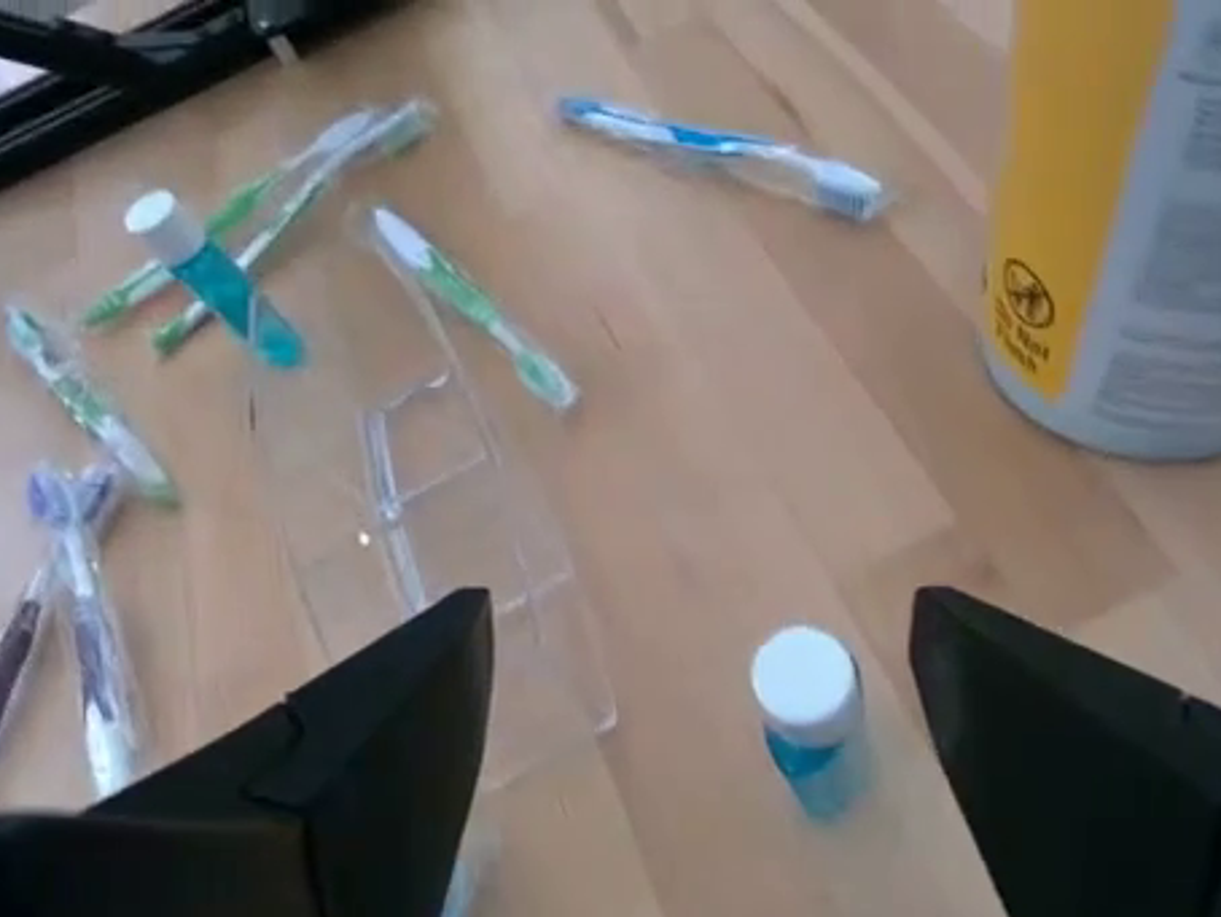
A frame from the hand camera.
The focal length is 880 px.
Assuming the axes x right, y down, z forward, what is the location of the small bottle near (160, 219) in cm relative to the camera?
[-18.5, -10.2, 34.1]
